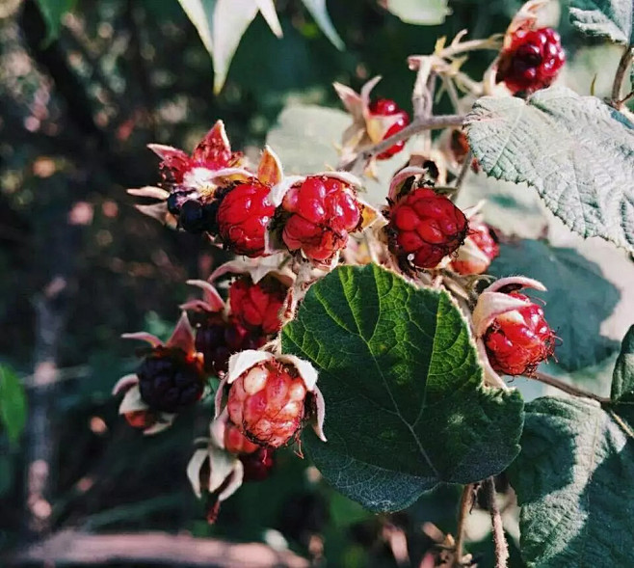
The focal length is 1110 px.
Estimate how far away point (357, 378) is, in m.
0.17
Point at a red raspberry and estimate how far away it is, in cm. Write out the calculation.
Location: (268, 403)
Endpoints: (266, 446), (270, 361)
Apparent size = √((270 − 266)² + (446 − 361)²) = 85 px
Actual size ≈ 1.3 cm
Distance = focal length × actual size / apparent size = 1110 × 1.3 / 85 = 17.0 cm
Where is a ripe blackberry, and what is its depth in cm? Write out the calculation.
Location: (531, 60)
Endpoints: (506, 84), (558, 35)
Apparent size = √((558 − 506)² + (84 − 35)²) = 71 px
Actual size ≈ 1.4 cm
Distance = focal length × actual size / apparent size = 1110 × 1.4 / 71 = 21.9 cm
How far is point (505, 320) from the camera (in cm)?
17.8
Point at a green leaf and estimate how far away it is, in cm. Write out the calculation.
Location: (398, 389)
Endpoints: (327, 277), (458, 481)
Apparent size = √((458 − 327)² + (481 − 277)²) = 242 px
Actual size ≈ 3.8 cm
Distance = focal length × actual size / apparent size = 1110 × 3.8 / 242 = 17.4 cm
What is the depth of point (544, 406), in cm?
19.4
